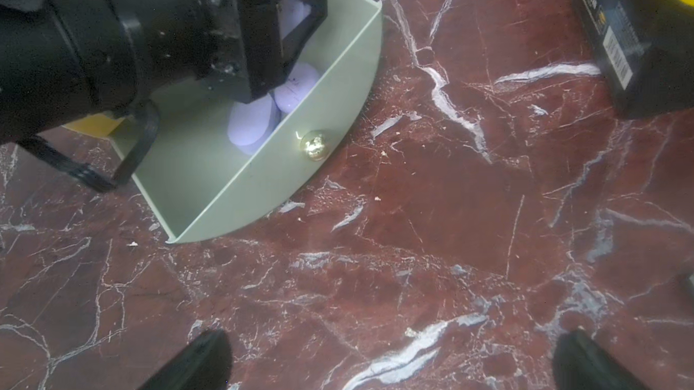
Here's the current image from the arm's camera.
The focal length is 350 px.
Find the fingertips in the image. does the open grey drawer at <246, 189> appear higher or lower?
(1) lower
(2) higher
2

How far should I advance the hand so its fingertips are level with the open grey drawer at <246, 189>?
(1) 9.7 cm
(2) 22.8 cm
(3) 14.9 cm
3

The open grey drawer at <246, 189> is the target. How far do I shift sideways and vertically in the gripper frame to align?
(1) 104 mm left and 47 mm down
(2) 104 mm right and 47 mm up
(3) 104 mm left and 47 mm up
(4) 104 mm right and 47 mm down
1

